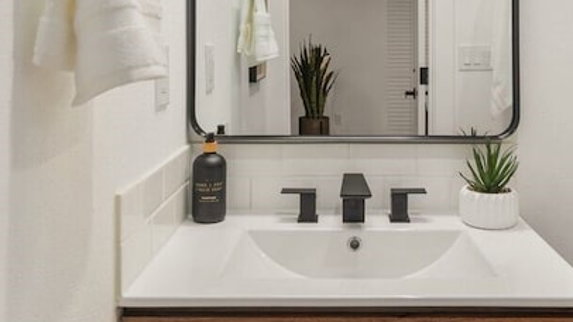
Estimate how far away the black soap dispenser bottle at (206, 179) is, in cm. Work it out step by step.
Edges: (210, 134), (207, 224)
Real span ≈ 19.8 cm
Span in the image = √((210 − 207)² + (224 − 134)²) = 90 px
Focal length ≈ 780 px
Distance = focal length × real span ÷ span in the image = 780 × 19.8 ÷ 90 = 171.6 cm
